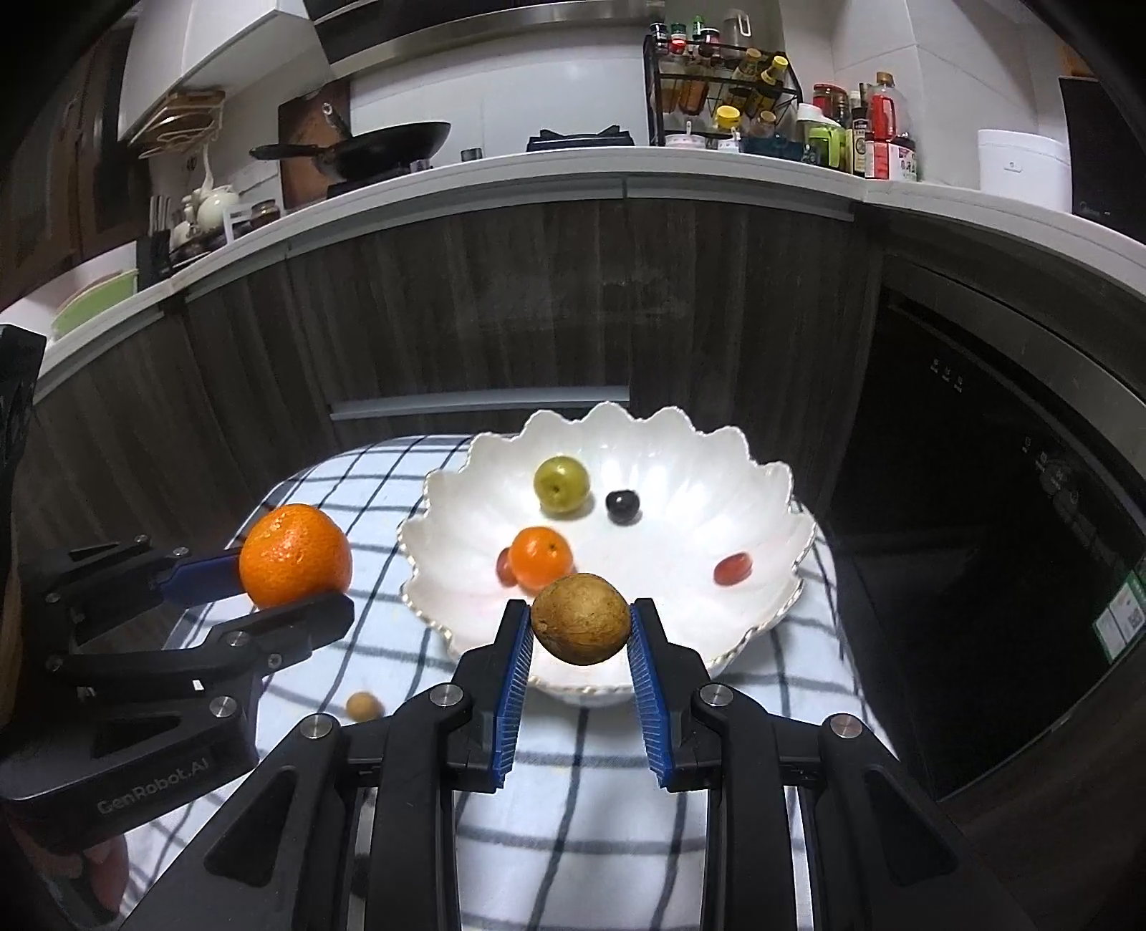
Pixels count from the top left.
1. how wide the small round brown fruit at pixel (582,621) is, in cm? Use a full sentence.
Edge to edge, the small round brown fruit at pixel (582,621) spans 2.5cm.
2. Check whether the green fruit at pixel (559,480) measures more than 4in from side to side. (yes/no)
No
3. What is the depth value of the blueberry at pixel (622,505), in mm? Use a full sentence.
The z-distance from the camera to the blueberry at pixel (622,505) is 361mm.
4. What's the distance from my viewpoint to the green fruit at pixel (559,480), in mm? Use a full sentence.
In camera coordinates, the green fruit at pixel (559,480) has a depth of 363mm.
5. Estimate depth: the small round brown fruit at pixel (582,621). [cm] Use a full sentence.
The camera sees the small round brown fruit at pixel (582,621) at a depth of 10.5cm.
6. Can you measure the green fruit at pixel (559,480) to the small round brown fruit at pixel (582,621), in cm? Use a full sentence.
In the real scene, the green fruit at pixel (559,480) and the small round brown fruit at pixel (582,621) are separated by 26.1cm, point to point.
